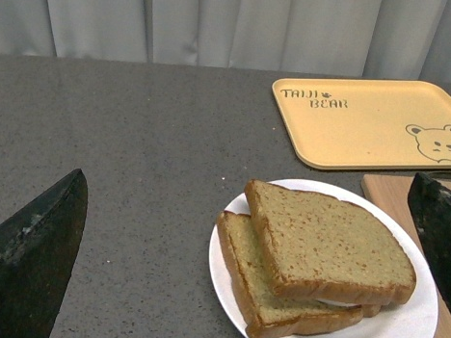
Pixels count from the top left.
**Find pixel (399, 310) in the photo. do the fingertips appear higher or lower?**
higher

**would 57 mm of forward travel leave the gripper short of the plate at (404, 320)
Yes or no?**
yes

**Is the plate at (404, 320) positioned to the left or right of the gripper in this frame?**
right

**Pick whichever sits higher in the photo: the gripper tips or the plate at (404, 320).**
the gripper tips

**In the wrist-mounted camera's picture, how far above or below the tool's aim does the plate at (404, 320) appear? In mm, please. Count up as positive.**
-240

